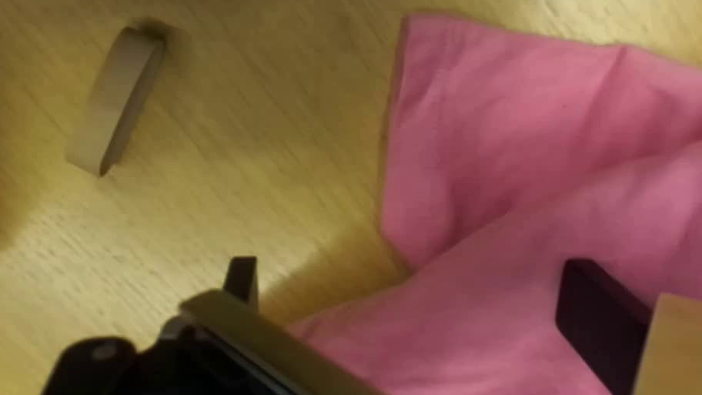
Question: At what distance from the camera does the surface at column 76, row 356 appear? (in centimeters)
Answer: 9.8cm.

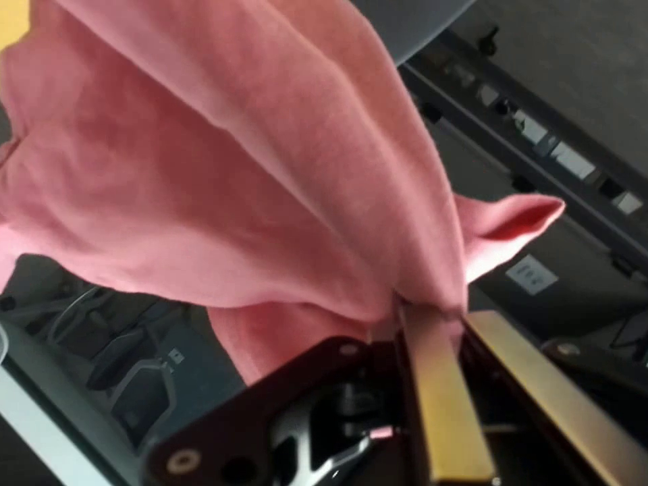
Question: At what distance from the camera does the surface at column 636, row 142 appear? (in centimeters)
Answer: 164.1cm.

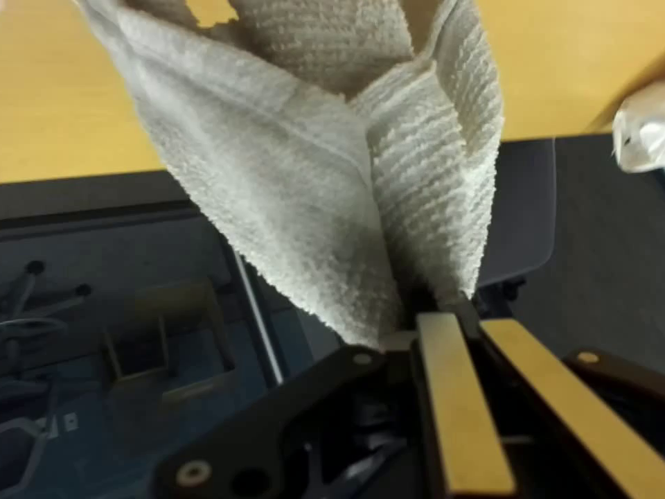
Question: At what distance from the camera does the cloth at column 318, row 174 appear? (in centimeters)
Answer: 13.6cm.

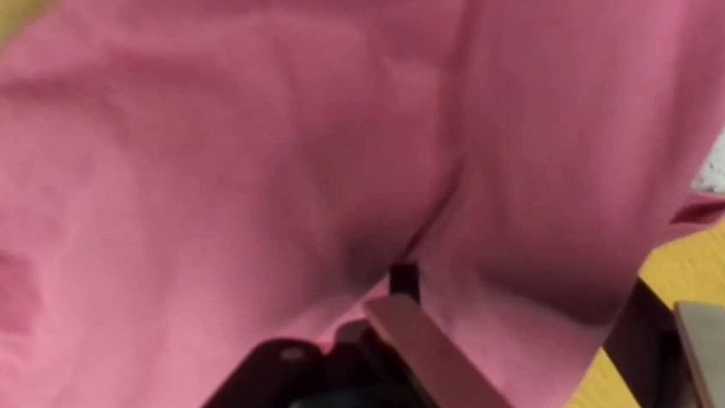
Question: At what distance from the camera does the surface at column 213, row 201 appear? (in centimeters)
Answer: 16.7cm.

